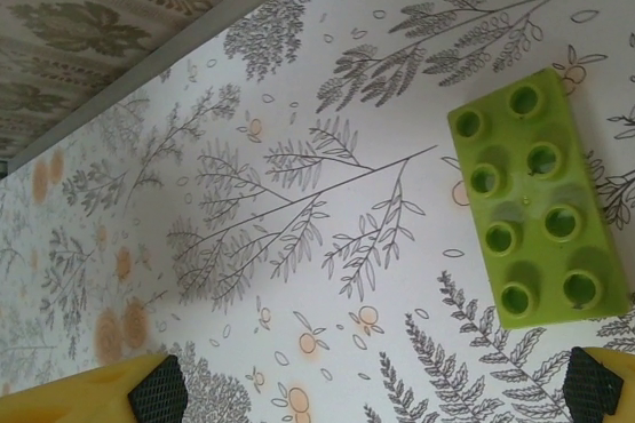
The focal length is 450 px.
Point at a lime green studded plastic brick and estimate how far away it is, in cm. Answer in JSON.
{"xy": [553, 263], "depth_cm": 11.1}
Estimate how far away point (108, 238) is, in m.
0.293
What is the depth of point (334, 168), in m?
0.171
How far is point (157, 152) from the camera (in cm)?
25.6
